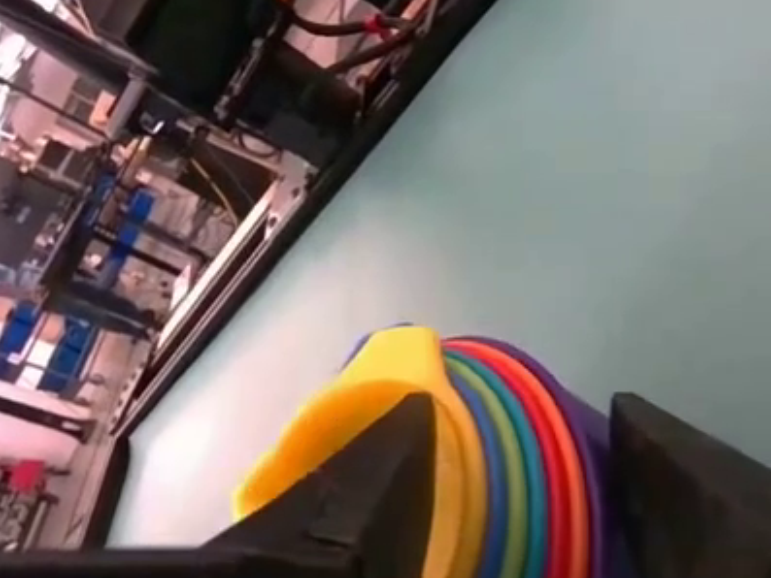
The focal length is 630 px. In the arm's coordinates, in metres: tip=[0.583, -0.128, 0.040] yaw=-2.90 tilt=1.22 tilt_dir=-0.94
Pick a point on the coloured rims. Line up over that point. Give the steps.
Coloured rims: pixel (509, 489)
Going straight down, the gripper lands at: (525, 419)
Gap right in the image ~ 0.002 m
Gap up in the image ~ -0.016 m
Image right, in the arm's axes = (cos(yaw), sin(yaw)) = (cos(-2.90), sin(-2.90)) = (-0.971, -0.239)
Image up, in the arm's axes = (-sin(yaw), cos(yaw)) = (0.239, -0.971)
Move = gap right * image right + gap up * image up = 0.002 * (-0.971, -0.239) + (-0.016) * (0.239, -0.971) = (-0.006, 0.015) m
Target = tip + move = (0.583, -0.128) + (-0.006, 0.015) = (0.577, -0.113) m
Distance to move = sqrt((-0.006)**2 + 0.015**2) = 0.016 m
Lined up before the move (within 0.02 m)? 0.016 < 0.02, so yes
